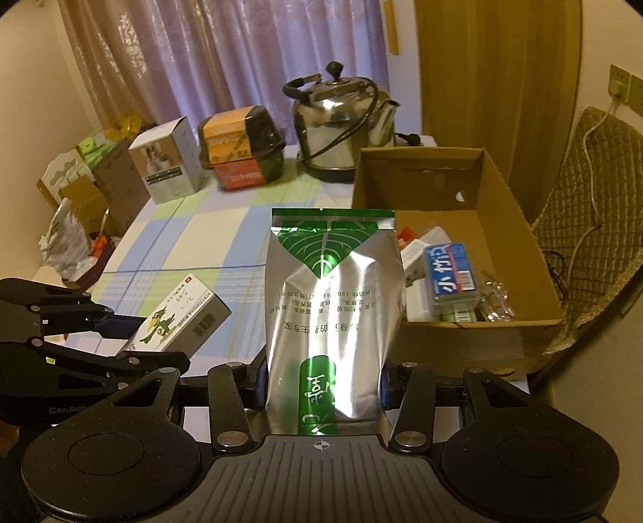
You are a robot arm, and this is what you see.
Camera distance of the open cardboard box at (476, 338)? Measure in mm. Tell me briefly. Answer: Close to 234 mm.
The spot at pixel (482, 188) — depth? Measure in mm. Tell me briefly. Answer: Roughly 459 mm.
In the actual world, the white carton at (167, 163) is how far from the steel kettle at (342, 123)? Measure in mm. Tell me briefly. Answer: About 435 mm apart.
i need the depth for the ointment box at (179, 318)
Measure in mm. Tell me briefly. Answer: 192 mm from the camera.
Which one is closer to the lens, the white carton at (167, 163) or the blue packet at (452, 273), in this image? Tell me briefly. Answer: The blue packet is nearer the lens.
